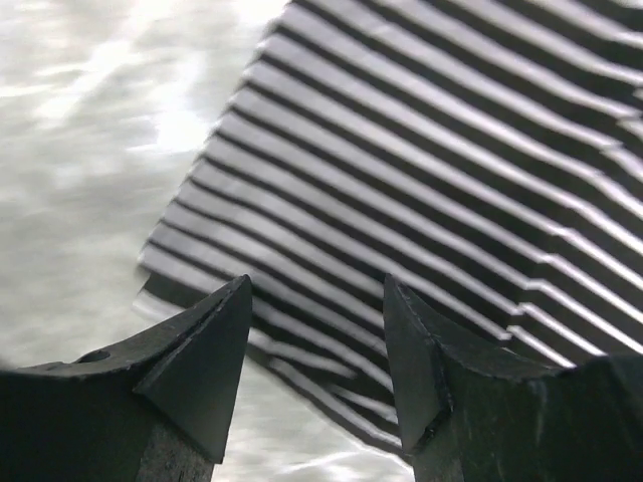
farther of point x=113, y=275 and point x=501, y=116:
point x=113, y=275
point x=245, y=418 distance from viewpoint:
18 centimeters
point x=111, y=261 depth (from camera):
17 centimeters
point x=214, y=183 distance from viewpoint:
15 centimeters
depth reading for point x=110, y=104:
15 centimeters
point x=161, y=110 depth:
15 centimeters
